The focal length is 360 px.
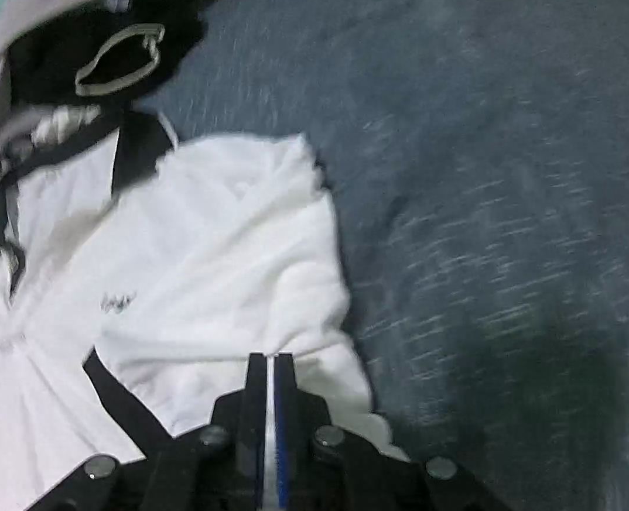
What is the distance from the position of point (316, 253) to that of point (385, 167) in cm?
6.8

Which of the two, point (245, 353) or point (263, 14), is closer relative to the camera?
point (245, 353)

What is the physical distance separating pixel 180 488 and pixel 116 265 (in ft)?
0.568

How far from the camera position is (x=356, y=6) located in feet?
0.994

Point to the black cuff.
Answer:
(117,397)

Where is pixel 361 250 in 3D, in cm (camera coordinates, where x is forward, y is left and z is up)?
(16.3, -2.1, 0.2)

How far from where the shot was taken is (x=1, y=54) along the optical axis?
292mm

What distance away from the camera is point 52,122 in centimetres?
34.5

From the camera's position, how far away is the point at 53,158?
0.968 feet

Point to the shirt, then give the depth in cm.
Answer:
[182, 251], 18.2 cm

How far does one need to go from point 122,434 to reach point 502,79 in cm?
30.5

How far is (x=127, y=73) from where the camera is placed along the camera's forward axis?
1.093 feet

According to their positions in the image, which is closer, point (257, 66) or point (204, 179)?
point (204, 179)

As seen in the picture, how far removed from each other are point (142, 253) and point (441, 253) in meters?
0.162

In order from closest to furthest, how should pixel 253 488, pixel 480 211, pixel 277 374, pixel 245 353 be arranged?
pixel 253 488 < pixel 277 374 < pixel 245 353 < pixel 480 211

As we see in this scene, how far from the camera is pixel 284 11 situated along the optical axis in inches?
13.60

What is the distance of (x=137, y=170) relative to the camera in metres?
0.235

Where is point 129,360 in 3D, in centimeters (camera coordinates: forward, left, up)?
(14.2, 8.3, -4.7)

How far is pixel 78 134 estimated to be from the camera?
0.972 ft
